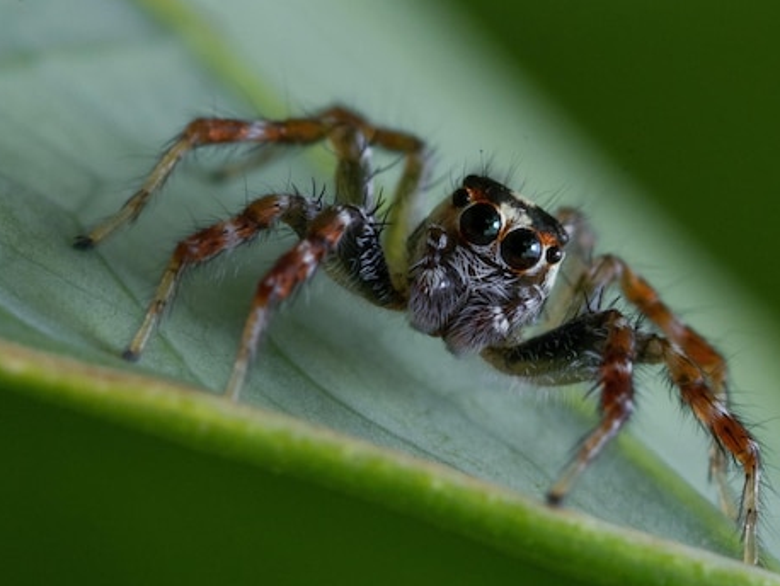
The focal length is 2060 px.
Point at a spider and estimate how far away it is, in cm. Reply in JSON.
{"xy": [458, 280], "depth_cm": 3.8}
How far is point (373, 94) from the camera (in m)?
0.046
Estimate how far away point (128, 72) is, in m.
0.039
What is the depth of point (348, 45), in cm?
4.6
